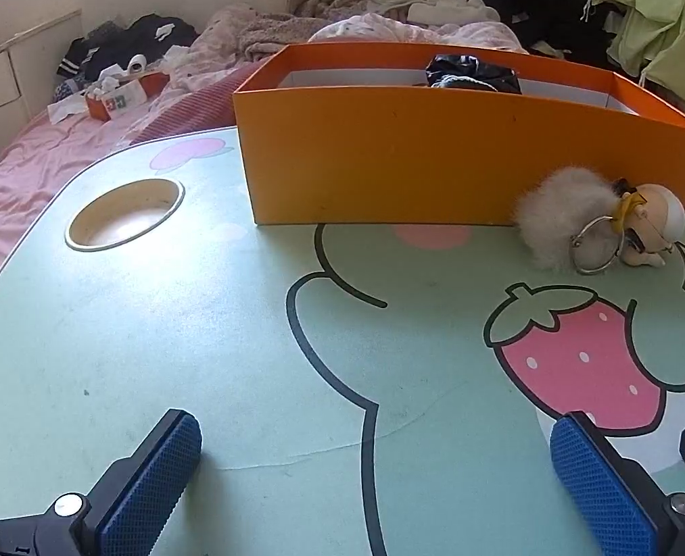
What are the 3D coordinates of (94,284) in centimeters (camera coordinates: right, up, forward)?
(-11.7, -0.2, 17.0)

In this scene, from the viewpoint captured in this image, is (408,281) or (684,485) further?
(408,281)

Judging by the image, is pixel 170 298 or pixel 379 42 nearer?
pixel 170 298

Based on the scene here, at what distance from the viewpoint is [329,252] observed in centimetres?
17.6

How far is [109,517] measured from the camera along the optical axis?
0.203 feet

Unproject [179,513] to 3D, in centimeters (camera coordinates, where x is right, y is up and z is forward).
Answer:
(-4.6, -6.4, 9.5)

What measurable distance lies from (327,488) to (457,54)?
10.20 inches

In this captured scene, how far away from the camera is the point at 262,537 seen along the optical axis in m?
0.09

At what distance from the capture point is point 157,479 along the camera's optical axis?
0.267ft

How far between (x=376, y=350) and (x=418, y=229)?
0.07 metres

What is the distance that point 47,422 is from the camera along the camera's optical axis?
0.380 feet

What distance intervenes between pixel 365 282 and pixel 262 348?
48mm

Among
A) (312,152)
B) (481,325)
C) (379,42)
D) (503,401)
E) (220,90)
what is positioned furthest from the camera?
(220,90)

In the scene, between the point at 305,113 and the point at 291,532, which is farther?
the point at 305,113

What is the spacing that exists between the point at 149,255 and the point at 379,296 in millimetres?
112

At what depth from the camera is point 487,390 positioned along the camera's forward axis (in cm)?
12.0

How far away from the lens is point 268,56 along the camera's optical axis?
0.87 meters

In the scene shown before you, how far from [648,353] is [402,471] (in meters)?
0.10

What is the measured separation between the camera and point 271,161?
171 mm

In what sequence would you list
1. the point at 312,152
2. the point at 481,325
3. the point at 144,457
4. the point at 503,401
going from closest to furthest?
the point at 144,457 → the point at 503,401 → the point at 481,325 → the point at 312,152

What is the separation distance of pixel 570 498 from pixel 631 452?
0.03 meters

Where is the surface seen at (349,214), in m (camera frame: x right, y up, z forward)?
(0.003, 0.029, 0.187)

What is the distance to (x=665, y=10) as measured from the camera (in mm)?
562
